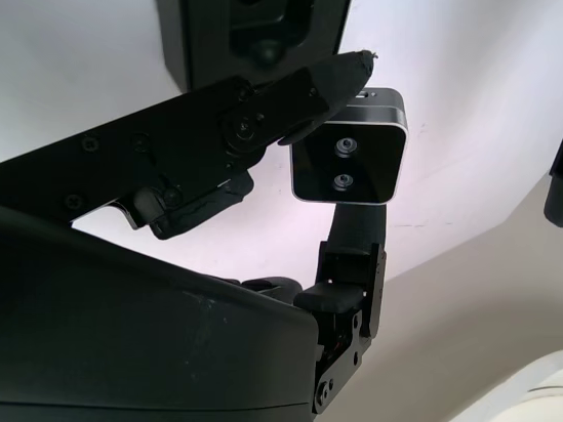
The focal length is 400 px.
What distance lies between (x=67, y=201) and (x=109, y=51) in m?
0.156

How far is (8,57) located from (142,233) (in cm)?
16.3

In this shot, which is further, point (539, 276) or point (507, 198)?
point (539, 276)

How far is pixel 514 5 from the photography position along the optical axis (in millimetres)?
328

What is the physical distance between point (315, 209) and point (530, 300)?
3.016 ft

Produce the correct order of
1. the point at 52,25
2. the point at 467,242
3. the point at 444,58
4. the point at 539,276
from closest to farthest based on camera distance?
the point at 52,25 → the point at 444,58 → the point at 467,242 → the point at 539,276

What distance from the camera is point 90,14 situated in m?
0.183

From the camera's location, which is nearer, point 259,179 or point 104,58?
point 104,58

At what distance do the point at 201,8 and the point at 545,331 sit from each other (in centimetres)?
116.0

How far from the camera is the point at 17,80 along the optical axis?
0.619ft

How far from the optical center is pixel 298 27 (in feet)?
0.656

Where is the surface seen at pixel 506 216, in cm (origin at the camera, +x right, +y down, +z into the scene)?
(48.0, 1.2, 84.7)

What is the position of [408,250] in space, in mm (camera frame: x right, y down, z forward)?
(217, 67, 683)

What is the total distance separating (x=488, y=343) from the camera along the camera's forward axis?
3.279ft

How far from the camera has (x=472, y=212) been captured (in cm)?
70.2

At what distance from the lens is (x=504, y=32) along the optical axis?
13.78 inches

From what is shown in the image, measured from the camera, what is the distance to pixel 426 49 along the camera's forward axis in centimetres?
31.5

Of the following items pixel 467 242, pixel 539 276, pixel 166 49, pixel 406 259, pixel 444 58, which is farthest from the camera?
pixel 539 276

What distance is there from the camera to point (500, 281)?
3.553ft

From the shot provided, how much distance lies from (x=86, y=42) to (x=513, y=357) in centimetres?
111.9

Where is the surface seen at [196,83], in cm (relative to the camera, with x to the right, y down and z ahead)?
(-4.0, -6.0, 19.1)

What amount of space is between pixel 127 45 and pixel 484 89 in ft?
1.162
